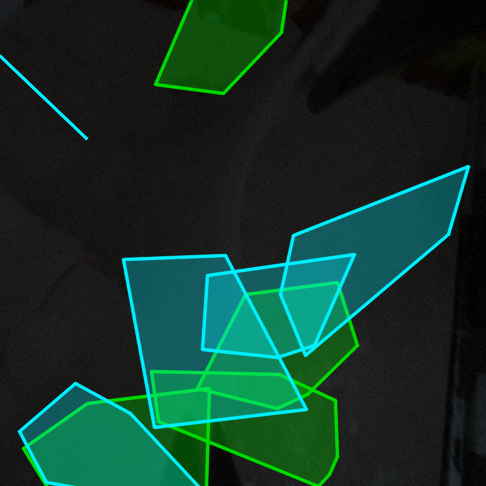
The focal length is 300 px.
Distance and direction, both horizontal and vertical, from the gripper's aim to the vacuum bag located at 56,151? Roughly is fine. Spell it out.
One hundred eighty millimetres to the left / thirty-four millimetres up.
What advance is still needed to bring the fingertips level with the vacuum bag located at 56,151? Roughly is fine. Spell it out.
Three hundred twenty-two millimetres.
